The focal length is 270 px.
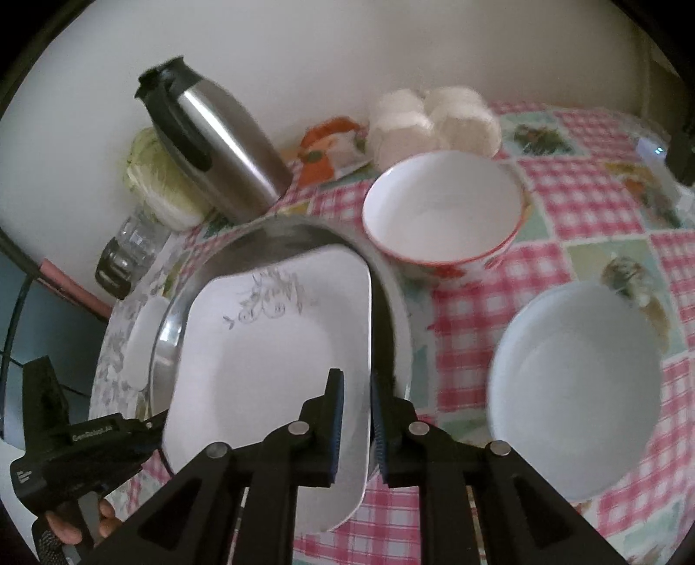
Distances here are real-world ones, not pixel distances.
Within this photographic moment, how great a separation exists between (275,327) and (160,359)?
0.13 metres

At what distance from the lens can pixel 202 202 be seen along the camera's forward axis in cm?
38.0

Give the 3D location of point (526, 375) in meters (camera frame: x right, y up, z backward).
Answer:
(0.100, -0.040, -0.126)

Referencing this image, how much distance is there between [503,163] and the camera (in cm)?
22.8

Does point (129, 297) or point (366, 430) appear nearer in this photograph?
point (366, 430)

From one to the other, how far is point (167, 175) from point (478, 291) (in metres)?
0.44

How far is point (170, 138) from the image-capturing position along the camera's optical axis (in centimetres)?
18.7

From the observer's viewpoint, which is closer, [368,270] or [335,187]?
[368,270]

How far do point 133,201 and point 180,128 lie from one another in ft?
1.77

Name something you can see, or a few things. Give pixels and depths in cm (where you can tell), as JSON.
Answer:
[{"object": "pale shallow bowl", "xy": [573, 387], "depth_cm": 11.1}, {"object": "steel plate", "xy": [282, 234], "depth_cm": 20.0}, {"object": "snack packet", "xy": [334, 143], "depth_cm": 28.5}, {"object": "glass jar", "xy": [126, 251]}, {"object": "red-rimmed bowl", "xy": [444, 208], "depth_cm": 20.3}, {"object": "steel thermos jug", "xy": [218, 147], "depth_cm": 25.4}]

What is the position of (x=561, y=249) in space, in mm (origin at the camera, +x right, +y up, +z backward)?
(175, 47, -168)

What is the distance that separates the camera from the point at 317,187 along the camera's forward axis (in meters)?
0.32

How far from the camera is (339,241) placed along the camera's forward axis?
177 mm

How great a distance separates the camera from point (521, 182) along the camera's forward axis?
0.21 metres

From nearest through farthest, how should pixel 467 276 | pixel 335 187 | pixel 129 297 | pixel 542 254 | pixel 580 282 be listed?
pixel 580 282, pixel 467 276, pixel 542 254, pixel 335 187, pixel 129 297

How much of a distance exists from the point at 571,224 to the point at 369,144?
21.4cm

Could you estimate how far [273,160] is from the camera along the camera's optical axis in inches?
12.78

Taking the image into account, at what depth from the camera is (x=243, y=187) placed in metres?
0.31
